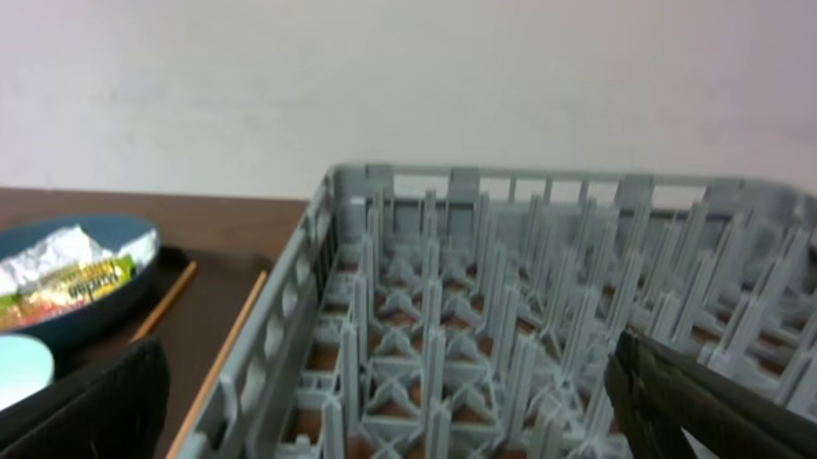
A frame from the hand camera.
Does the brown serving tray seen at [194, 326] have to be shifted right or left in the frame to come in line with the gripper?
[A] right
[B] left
A
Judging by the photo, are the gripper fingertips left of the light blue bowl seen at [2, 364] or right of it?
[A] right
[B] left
A
